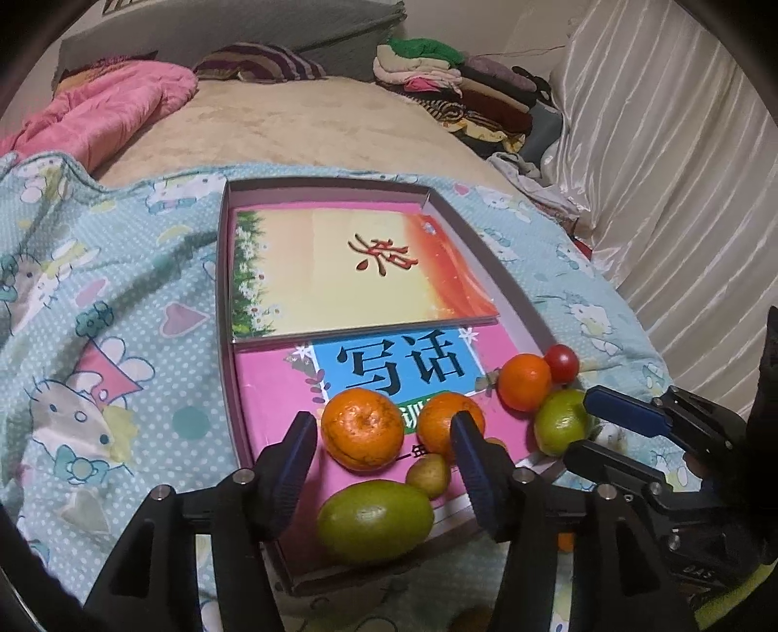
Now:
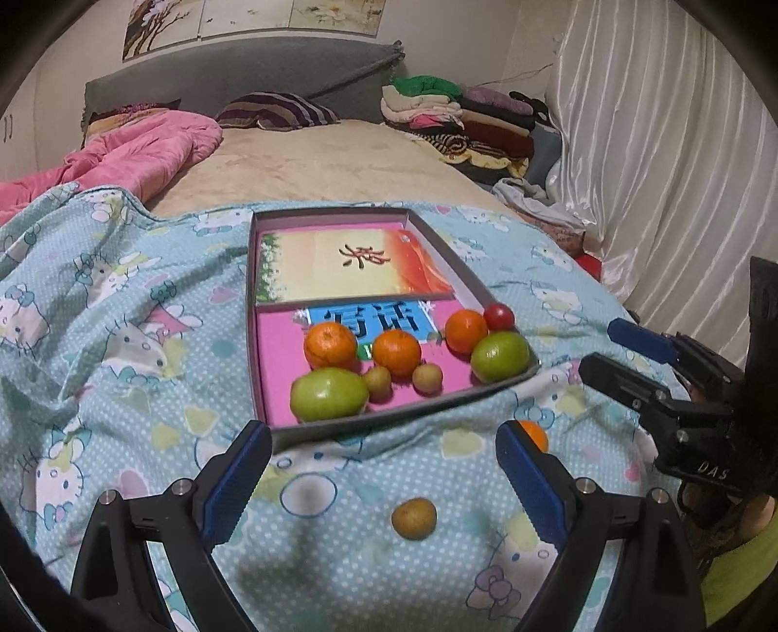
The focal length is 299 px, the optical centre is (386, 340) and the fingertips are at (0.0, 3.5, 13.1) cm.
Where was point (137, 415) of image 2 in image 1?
[90, 554]
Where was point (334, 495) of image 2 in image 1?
out of view
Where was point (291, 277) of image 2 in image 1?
[283, 290]
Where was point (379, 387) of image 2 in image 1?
[438, 490]
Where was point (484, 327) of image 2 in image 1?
[549, 380]
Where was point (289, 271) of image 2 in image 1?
[279, 278]
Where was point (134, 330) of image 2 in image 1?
[61, 392]
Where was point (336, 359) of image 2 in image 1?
[379, 461]
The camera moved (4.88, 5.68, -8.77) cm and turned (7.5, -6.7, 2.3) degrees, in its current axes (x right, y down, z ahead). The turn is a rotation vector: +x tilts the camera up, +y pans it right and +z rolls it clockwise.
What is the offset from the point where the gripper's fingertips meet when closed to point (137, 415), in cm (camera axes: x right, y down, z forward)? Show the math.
In image 1: (90, 554)
Lens distortion: too large to triangulate
Estimated depth ~ 13.9 cm
Right of the camera ~ -16.1 cm
Down from the camera ~ 4.9 cm
Offset = (right, down, depth) - fingertips = (-16.1, 4.9, 13.9) - (0.0, 3.5, 13.1) = (-16.1, 1.4, 0.8) cm
Would closing now pinch that exact spot? no
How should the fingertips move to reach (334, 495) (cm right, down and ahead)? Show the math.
In image 1: out of view, so can't triangulate
Estimated depth ~ 15.6 cm
Right of the camera ~ -3.0 cm
Down from the camera ~ 9.0 cm
Offset = (right, down, depth) - fingertips = (-3.0, 9.0, 15.6) - (0.0, 3.5, 13.1) = (-3.0, 5.5, 2.5) cm
Would closing now pinch that exact spot? no
